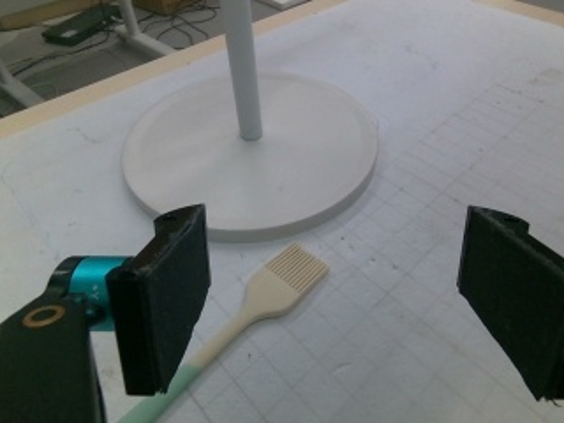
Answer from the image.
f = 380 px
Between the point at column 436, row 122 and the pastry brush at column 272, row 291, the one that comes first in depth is the pastry brush at column 272, row 291.
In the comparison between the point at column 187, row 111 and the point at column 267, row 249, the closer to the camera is the point at column 267, row 249.
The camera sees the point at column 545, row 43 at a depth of 439 mm.
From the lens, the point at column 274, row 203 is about 266 mm away.
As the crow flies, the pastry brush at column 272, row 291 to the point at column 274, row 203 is 66 mm.
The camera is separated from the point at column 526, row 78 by 386 mm.
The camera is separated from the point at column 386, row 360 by 200 mm.
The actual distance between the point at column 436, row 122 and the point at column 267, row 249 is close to 203 mm.
